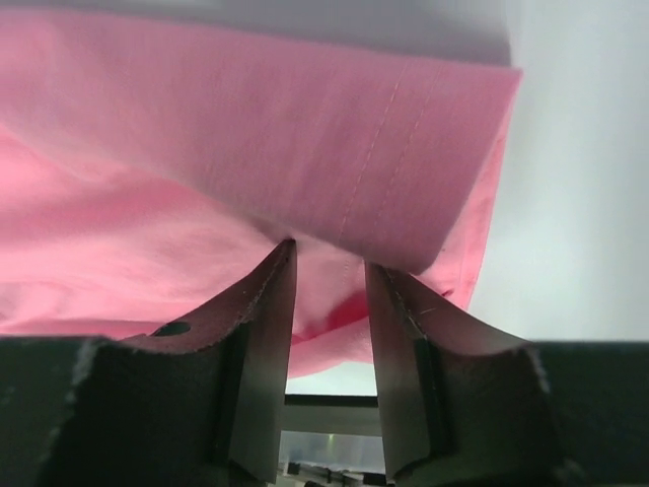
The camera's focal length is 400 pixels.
**Question:** Is it the case that pixel [404, 242] lies farther from the camera than pixel [553, 96]?
Options: Yes | No
**Answer:** Yes

**Question:** Please tell me the depth of pixel [471, 148] as seen from the camera.
Options: 0.125 meters | 0.272 meters
**Answer:** 0.125 meters

**Question:** When you look at this picture and think about how far things are from the camera, which would you say is nearer, pixel [96, 282] or pixel [334, 71]?
Options: pixel [96, 282] | pixel [334, 71]
**Answer:** pixel [334, 71]

**Question:** Between pixel [314, 282] and pixel [13, 312], which is at greater depth?
Options: pixel [13, 312] | pixel [314, 282]
**Answer:** pixel [13, 312]

**Question:** What's the 3D distance pixel [96, 282] to pixel [471, 148]?
Options: 0.112 meters | 0.035 meters | 0.063 meters | 0.202 meters
**Answer:** 0.202 meters

